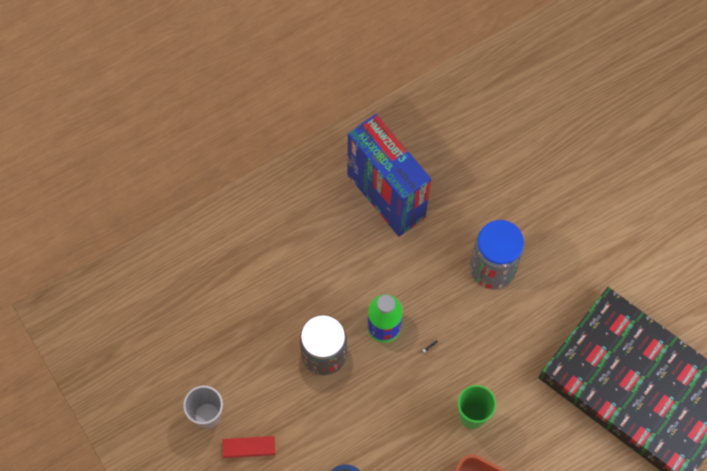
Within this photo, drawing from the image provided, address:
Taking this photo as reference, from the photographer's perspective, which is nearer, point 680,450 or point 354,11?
point 680,450

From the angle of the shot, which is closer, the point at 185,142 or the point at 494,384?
the point at 494,384

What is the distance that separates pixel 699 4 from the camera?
9.481 ft

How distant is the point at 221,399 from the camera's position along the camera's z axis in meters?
2.52

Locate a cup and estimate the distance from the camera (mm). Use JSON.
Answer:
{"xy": [476, 406], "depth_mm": 2606}

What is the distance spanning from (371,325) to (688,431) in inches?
22.91

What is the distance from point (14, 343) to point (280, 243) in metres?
1.11

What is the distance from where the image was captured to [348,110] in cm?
377.0

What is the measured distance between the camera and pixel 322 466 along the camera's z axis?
2.57 m

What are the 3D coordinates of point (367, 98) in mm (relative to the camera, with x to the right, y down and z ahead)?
(35, -356, 3782)

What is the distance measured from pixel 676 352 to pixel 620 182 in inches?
14.16

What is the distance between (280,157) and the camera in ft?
9.10

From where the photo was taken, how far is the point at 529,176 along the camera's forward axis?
2762 millimetres

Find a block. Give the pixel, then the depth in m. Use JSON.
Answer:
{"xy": [248, 447], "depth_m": 2.566}

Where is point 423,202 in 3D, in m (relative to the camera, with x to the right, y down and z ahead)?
(0.127, -0.059, 2.640)

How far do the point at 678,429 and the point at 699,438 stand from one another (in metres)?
0.04

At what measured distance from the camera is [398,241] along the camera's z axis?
8.912ft

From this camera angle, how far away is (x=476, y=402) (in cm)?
259.3

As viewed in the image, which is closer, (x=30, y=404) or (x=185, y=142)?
(x=30, y=404)
